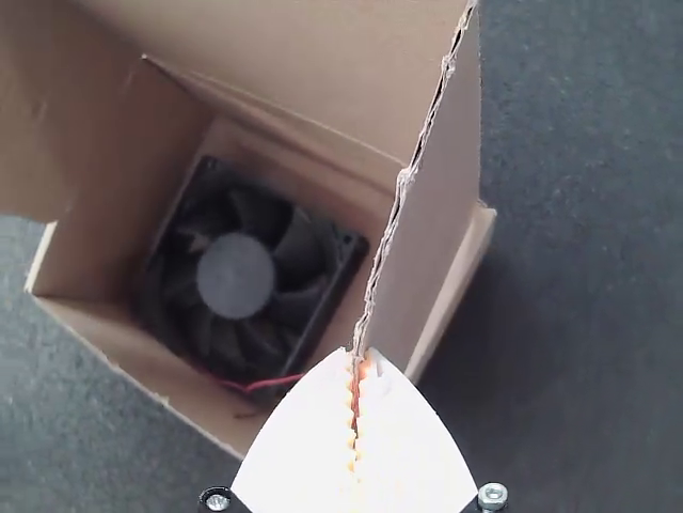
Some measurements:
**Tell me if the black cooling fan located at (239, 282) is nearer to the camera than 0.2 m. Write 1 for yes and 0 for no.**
0

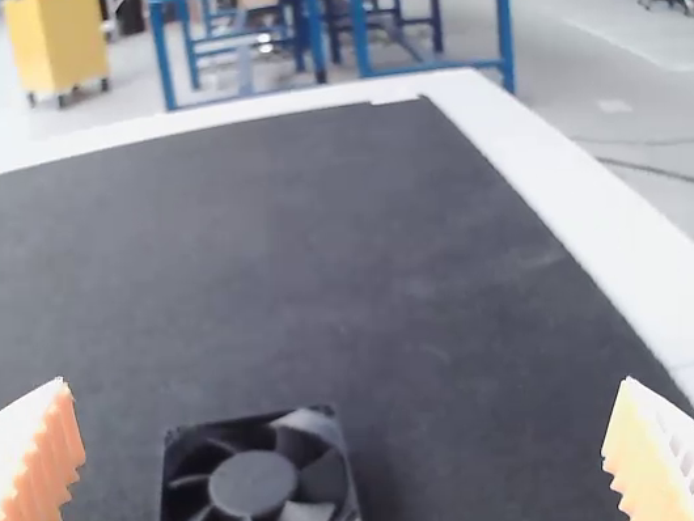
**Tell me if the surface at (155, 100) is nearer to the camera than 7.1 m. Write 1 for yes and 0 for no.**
1

